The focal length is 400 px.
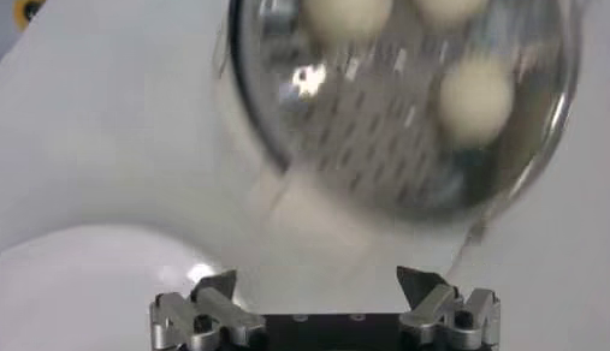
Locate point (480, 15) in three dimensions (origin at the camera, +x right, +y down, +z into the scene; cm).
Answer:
(17.4, -15.9, 39.7)

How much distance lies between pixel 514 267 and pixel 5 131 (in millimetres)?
598

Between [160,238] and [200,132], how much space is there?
0.124 m

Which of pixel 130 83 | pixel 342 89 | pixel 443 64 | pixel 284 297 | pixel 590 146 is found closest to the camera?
pixel 342 89

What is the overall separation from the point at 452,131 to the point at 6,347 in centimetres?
48.1

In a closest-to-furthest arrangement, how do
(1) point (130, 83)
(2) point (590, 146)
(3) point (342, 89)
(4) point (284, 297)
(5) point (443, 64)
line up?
1. (3) point (342, 89)
2. (5) point (443, 64)
3. (1) point (130, 83)
4. (4) point (284, 297)
5. (2) point (590, 146)

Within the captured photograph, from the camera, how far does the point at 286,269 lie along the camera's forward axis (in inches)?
19.07

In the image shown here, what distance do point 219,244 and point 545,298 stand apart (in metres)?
0.385

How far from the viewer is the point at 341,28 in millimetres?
321

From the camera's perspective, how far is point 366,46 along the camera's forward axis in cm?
35.1

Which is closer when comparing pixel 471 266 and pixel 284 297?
pixel 284 297

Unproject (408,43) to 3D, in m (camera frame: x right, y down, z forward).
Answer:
(0.095, -0.121, 0.367)

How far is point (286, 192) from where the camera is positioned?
0.920ft

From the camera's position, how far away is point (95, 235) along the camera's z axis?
1.262ft

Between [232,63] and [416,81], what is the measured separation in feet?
0.579

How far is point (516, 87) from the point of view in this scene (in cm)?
37.7

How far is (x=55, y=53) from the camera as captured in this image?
392 millimetres

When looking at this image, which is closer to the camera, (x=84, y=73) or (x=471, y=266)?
(x=84, y=73)

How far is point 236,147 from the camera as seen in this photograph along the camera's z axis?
1.508 ft

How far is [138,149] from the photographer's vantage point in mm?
421

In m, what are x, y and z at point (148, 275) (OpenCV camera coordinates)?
(-0.167, 0.107, 0.416)

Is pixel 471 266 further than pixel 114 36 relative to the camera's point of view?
Yes

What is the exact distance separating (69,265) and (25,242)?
0.045m
